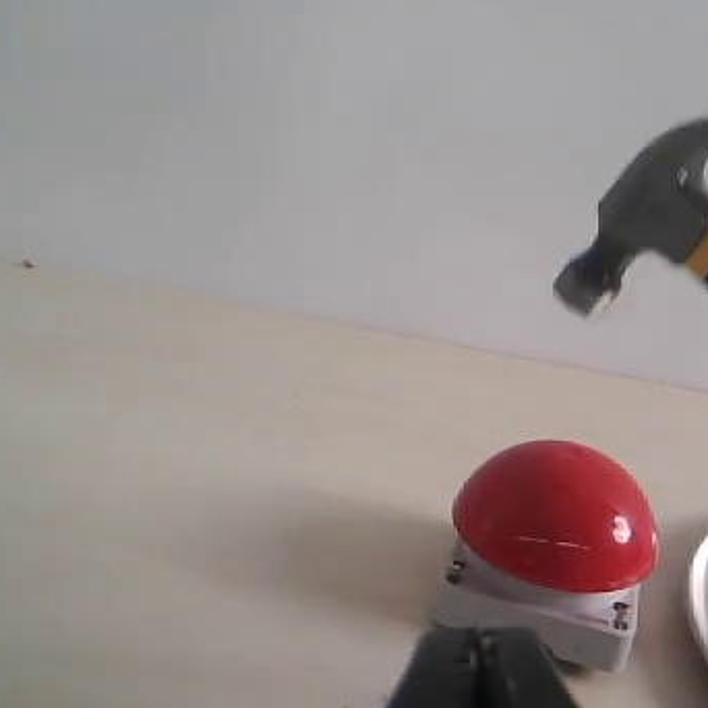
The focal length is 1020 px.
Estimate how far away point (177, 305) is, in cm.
64.6
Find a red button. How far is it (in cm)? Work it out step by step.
Position in the image: (555, 514)
Edges: (454, 516), (653, 516)
Size in pixels = 653 − 454 = 199 px
Physical size ≈ 7.5 cm
Distance = focal length × physical size ÷ size in pixels = 1020 × 7.5 ÷ 199 = 38.4 cm
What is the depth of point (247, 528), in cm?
45.7
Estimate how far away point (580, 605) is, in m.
0.376
